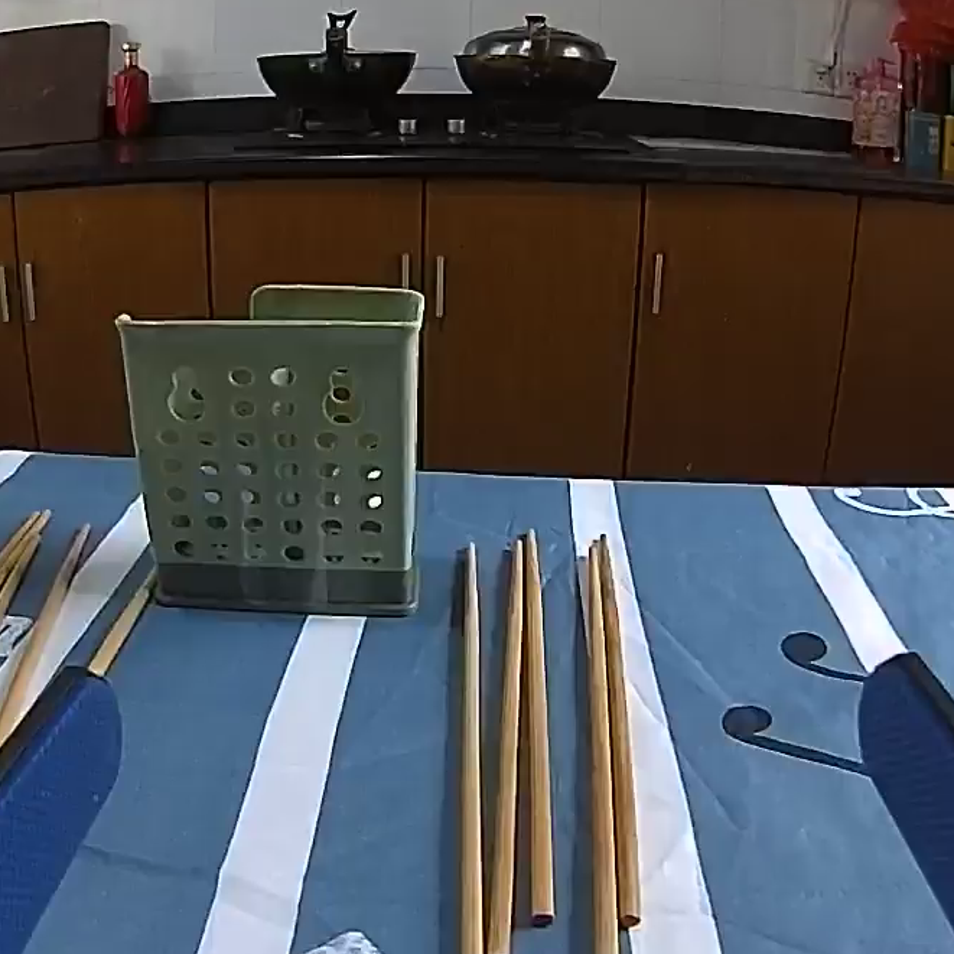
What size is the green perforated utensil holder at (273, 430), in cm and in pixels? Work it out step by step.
Actual size: about 15.8 cm
Edges: (270, 286), (270, 611)
Size in pixels = 611 - 286 = 325 px
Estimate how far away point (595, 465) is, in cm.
168.6
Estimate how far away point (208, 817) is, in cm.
28.5
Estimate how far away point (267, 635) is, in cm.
39.8
